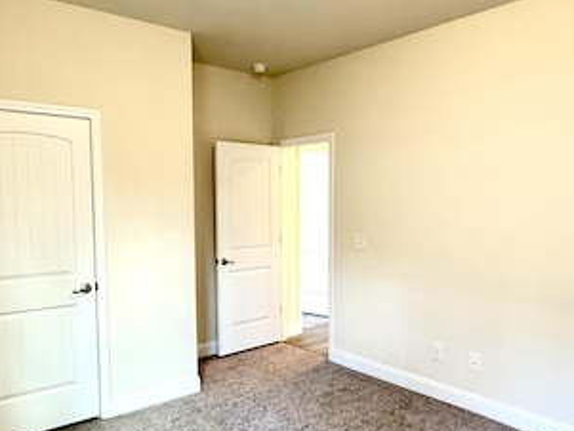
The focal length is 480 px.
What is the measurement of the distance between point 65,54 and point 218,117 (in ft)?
5.54

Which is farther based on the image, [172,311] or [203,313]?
[203,313]

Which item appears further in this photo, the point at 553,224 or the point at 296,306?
the point at 296,306

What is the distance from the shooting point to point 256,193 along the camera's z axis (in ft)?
15.5

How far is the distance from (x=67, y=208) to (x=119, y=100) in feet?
2.68

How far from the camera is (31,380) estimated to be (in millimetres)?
3042

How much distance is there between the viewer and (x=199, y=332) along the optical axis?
4566 millimetres

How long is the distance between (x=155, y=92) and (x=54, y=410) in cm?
227

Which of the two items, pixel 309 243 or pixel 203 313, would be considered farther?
pixel 309 243

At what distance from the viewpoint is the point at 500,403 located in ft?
10.3

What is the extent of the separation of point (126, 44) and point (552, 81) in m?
2.77

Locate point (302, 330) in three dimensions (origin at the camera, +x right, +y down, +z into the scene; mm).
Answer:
(185, 1351, 5453)

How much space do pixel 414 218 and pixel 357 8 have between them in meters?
1.55

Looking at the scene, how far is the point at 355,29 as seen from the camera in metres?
3.61

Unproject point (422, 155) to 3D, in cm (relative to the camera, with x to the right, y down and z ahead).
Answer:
(104, -44, 364)

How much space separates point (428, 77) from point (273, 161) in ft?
5.91

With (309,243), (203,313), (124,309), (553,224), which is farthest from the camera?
(309,243)

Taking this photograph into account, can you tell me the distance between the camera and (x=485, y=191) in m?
3.25

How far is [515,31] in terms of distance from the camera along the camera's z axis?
10.1 feet

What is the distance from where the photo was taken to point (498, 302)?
3.16 metres

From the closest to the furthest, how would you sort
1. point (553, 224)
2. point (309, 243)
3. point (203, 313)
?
1. point (553, 224)
2. point (203, 313)
3. point (309, 243)

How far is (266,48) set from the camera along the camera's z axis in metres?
4.05

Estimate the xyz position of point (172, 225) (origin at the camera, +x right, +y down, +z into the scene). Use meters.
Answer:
(-0.85, 0.09, 3.61)
